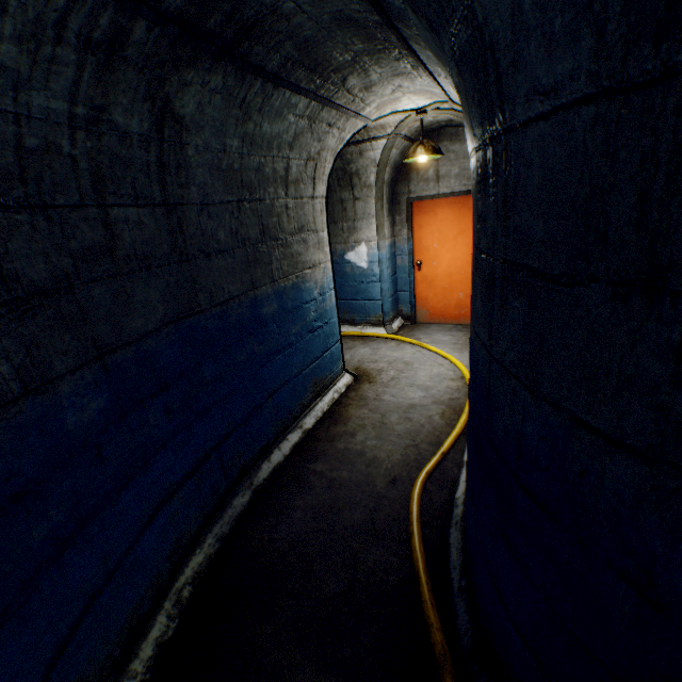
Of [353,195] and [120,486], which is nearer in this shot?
[120,486]

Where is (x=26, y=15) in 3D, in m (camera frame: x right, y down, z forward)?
(-1.04, -1.08, 1.13)

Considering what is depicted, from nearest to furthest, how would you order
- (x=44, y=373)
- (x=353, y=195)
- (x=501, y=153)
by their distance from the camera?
(x=501, y=153), (x=44, y=373), (x=353, y=195)

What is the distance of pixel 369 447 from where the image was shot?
3.25m

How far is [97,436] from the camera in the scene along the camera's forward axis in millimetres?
1613

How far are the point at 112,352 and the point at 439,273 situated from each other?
5189 mm

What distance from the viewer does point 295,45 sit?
6.61ft

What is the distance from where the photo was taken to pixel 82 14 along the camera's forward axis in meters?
1.24

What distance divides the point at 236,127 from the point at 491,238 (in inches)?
78.8

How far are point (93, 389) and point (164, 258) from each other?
844 millimetres

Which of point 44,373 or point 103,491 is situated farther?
point 103,491

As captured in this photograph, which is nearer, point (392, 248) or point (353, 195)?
point (353, 195)

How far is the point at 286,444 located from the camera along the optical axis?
3.27 metres

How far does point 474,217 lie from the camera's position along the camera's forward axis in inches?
54.7

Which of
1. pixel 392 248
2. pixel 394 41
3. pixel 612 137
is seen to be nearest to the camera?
pixel 612 137

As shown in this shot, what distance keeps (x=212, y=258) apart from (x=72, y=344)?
3.56 feet

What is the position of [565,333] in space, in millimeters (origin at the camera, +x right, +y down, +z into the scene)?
(532, -19, 808)

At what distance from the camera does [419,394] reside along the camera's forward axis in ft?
13.2

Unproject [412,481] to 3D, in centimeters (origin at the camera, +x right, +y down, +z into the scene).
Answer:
(59, 115, 279)

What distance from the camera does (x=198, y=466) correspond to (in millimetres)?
2309

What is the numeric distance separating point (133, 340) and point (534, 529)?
197cm

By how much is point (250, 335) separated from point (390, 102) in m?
2.69

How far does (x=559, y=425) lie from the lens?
0.88 metres
